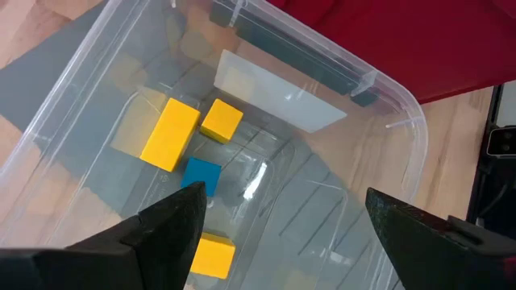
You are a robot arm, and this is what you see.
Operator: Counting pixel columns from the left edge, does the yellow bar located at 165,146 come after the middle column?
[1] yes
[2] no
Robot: [2]
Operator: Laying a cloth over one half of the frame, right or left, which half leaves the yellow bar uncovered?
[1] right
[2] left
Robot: [1]
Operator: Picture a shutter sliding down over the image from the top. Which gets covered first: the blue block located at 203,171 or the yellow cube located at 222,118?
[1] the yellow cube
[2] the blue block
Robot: [1]
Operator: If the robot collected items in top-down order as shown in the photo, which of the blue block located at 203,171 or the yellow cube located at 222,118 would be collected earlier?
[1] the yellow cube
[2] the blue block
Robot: [1]
